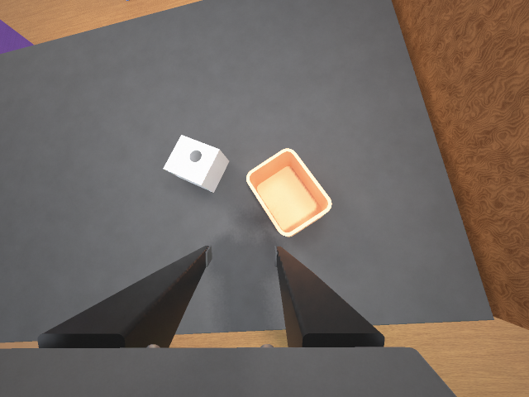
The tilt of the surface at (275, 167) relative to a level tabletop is 89°.
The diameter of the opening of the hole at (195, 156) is 25 mm.
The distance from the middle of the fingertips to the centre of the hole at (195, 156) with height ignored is 223 mm.
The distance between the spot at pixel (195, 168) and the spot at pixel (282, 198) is 181 mm.
